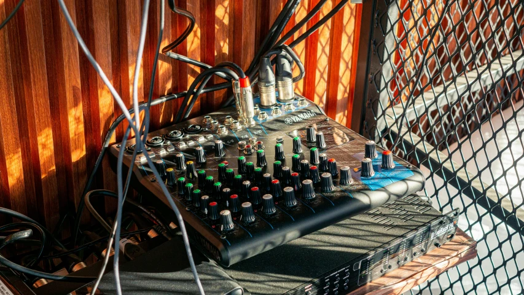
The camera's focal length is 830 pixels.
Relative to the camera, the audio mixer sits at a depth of 88.6 cm.
